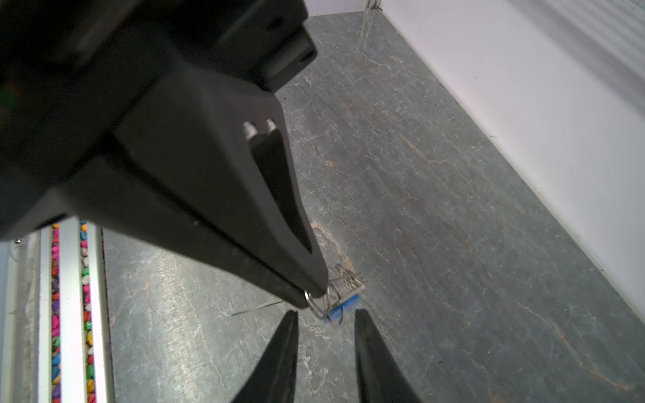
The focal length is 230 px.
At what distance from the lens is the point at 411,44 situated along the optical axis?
2.007 feet

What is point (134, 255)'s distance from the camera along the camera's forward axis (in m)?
0.299

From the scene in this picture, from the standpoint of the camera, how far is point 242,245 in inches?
2.71

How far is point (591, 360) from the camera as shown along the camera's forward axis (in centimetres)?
32.7

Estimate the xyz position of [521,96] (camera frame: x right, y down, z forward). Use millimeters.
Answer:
(391, -181, 451)

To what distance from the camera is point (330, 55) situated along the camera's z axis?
54.0 cm

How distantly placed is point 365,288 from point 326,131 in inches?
10.70

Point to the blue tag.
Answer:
(338, 311)

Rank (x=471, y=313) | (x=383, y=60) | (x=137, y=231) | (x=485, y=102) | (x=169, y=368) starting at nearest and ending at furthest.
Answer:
(x=137, y=231) → (x=169, y=368) → (x=471, y=313) → (x=485, y=102) → (x=383, y=60)

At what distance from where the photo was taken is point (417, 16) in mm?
595

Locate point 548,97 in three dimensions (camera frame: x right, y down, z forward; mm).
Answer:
(411, -167, 417)

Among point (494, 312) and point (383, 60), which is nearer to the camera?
point (494, 312)

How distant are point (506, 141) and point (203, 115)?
61.3cm

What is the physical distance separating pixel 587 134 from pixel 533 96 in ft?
0.346

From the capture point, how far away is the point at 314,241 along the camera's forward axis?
9.9 cm

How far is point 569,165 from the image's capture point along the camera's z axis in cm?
41.6

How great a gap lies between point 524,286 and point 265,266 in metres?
0.457

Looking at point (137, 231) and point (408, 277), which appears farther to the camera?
point (408, 277)
